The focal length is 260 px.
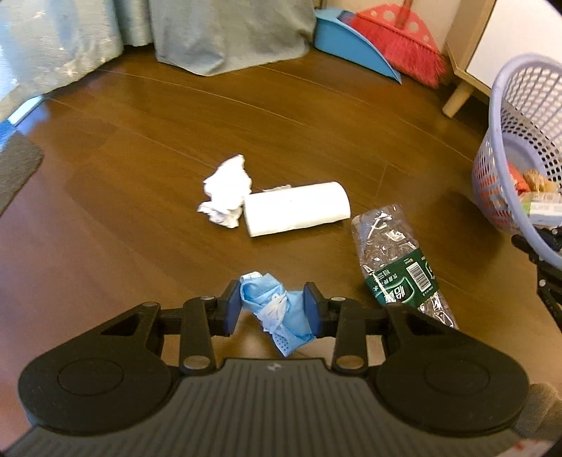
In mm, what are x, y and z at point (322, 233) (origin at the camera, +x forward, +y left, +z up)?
(285, -47, 2)

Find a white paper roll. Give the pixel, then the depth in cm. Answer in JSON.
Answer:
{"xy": [297, 209], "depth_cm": 26.6}

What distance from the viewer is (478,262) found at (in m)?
0.285

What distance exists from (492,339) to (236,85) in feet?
1.834

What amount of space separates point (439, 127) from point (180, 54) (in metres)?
0.536

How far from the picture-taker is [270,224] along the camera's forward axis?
0.260 m

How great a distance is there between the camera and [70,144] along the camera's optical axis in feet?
1.068

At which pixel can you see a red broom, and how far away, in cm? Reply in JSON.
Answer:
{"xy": [400, 46], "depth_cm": 47.0}

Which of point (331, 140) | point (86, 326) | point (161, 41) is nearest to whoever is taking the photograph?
point (86, 326)

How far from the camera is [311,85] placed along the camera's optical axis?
1.419 ft

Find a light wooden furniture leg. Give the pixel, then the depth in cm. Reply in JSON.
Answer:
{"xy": [457, 98], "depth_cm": 41.0}

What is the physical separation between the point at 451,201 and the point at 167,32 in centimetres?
60.0

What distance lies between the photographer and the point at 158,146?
329mm

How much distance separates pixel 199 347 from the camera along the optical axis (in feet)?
0.234

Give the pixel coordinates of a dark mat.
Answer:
(18,165)

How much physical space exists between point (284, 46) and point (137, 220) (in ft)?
1.531

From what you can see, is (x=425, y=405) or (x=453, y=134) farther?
(x=453, y=134)

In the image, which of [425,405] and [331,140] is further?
[331,140]

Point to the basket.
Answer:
(494,105)

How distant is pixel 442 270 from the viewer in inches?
10.82

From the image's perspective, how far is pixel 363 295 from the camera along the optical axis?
0.254 metres

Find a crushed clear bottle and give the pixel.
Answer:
(397, 260)

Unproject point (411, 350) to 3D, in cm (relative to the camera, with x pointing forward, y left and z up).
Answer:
(6.4, -3.8, -3.3)
